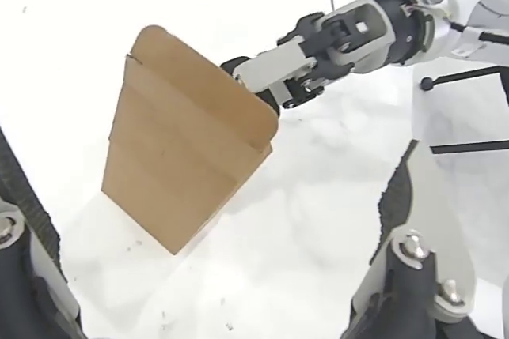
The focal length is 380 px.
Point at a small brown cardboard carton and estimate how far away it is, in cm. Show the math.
Pixel: (188, 135)
Endpoints: (120, 94), (234, 192)
Apparent size = sqrt((234 - 120)^2 + (192 - 94)^2) = 150 px
True size ≈ 7.9 cm
Depth = focal length * true size / apparent size = 380 * 7.9 / 150 = 20.0 cm
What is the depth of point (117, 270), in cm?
27.4
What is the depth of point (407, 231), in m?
0.090
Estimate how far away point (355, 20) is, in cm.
26.8
